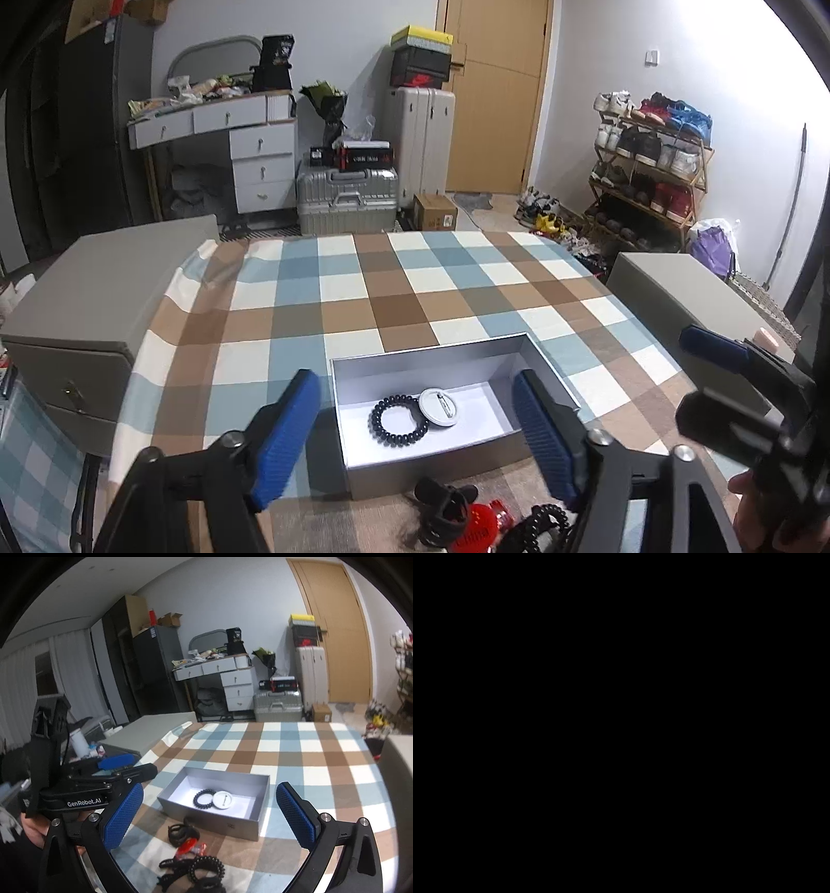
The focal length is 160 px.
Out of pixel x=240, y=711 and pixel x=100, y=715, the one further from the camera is pixel x=100, y=715.
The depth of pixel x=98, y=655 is 2.3 m.
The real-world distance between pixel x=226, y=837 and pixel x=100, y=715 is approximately 3.6 m.
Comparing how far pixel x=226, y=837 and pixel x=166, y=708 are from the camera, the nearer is pixel x=226, y=837.
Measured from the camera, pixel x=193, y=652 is 1.8 m away.
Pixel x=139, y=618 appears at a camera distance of 1.8 m.
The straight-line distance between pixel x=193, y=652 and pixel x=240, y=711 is 0.9 m.
